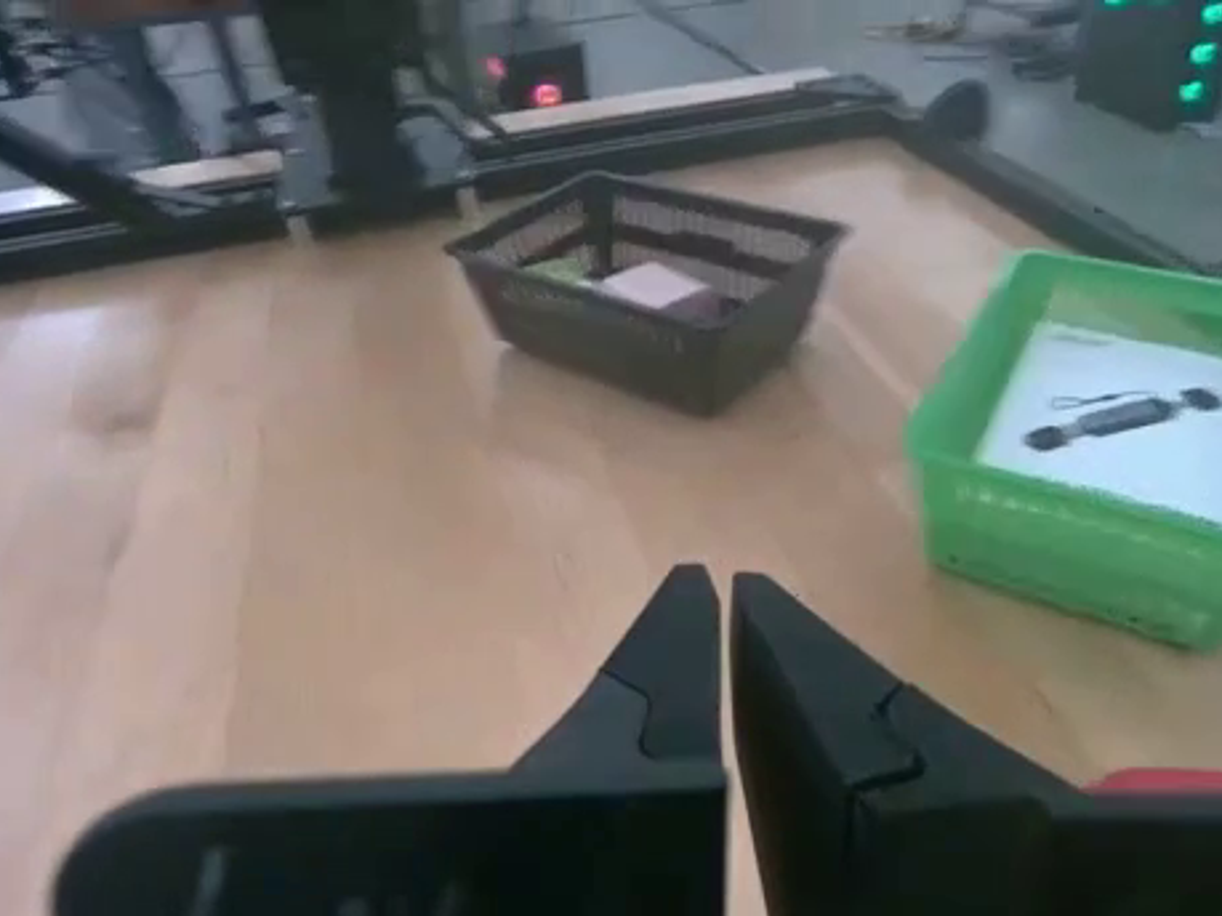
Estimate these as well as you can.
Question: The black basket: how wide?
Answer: 16.6 cm

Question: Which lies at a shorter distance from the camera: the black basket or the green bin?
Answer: the green bin

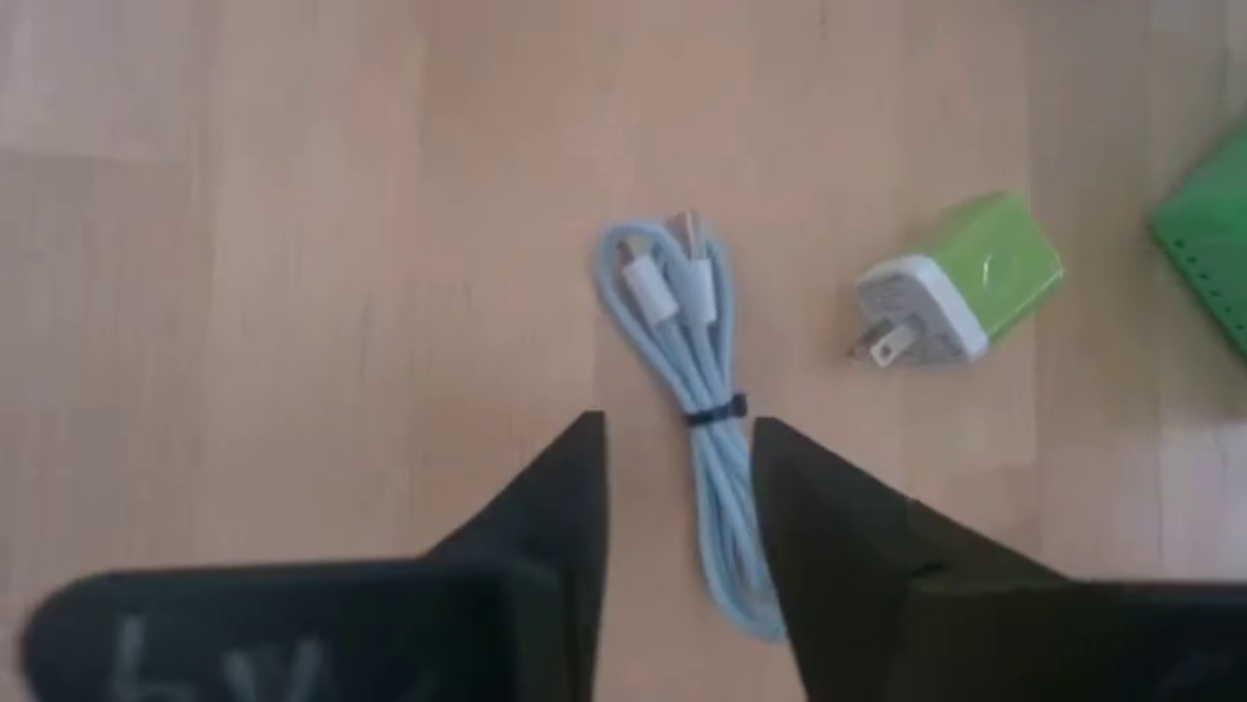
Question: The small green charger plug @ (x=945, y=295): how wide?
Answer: 3.0 cm

